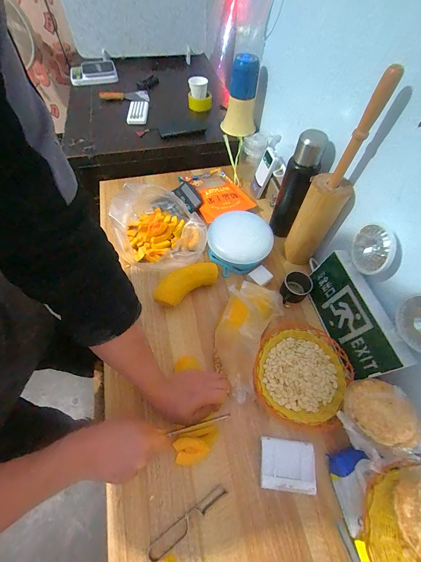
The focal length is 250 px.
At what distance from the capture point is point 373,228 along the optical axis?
0.468 metres

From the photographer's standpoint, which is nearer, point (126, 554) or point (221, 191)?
point (126, 554)

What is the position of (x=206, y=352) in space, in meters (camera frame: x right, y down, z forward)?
(-0.010, 0.166, 0.574)

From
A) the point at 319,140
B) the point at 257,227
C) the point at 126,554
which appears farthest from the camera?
the point at 257,227

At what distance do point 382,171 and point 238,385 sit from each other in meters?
0.512

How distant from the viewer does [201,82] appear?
99.3 cm

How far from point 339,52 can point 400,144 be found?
0.666 feet

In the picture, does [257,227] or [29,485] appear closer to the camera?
[29,485]

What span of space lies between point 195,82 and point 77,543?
187.3cm

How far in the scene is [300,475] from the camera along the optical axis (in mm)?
450

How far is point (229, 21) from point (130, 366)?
5.772 feet

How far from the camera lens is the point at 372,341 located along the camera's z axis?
19.55 inches

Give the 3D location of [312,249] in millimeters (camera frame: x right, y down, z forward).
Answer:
(270, -83, 657)

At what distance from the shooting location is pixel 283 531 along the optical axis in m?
0.424

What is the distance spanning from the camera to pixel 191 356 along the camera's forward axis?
57.5cm

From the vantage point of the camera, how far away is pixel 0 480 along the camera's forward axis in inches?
11.63

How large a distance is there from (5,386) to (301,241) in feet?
2.663

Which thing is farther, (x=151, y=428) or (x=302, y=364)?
(x=302, y=364)

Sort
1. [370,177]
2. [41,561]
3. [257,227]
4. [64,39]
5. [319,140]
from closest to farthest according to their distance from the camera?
[370,177] → [319,140] → [257,227] → [41,561] → [64,39]

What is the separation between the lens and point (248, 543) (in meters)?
0.414

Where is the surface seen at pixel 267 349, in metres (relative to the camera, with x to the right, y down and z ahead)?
(0.130, 0.155, 0.561)

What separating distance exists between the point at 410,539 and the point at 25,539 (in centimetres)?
129.9

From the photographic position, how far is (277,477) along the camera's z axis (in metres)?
0.451
